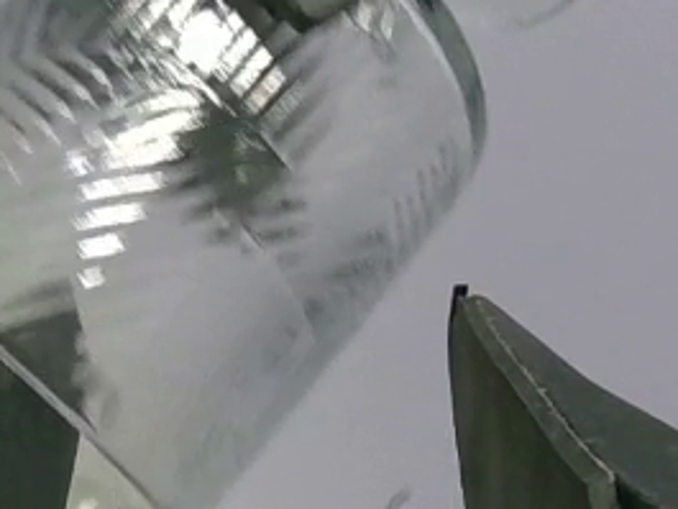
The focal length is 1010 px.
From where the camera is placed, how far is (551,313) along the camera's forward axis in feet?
1.877

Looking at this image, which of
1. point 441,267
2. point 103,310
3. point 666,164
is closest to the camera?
point 103,310

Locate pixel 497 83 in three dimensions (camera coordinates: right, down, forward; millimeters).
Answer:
(90, -98, 574)

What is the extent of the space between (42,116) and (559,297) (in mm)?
483

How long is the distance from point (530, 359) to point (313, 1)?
48 mm

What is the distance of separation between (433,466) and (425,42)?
0.500 metres

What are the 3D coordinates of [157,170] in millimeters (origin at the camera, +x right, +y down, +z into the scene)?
(-21, -10, 116)

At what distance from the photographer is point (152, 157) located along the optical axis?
4.56 inches

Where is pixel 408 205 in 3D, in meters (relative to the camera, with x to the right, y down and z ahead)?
(0.009, -0.007, 0.136)

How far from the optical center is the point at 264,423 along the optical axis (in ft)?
0.425

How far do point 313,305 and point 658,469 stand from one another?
0.172 feet

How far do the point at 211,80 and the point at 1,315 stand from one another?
37 mm

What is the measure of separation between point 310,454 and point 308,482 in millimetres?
18

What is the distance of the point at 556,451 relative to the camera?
0.296 feet

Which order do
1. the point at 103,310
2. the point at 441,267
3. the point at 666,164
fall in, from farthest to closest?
1. the point at 441,267
2. the point at 666,164
3. the point at 103,310

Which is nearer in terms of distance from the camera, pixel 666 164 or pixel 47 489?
pixel 47 489

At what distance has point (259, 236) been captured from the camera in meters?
0.121

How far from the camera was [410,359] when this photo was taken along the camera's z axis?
607 millimetres

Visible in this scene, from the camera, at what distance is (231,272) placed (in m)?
0.119

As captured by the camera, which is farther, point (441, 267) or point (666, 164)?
point (441, 267)

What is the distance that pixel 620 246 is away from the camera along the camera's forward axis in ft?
1.819

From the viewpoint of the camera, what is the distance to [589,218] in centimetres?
56.0

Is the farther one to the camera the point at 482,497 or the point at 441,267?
the point at 441,267
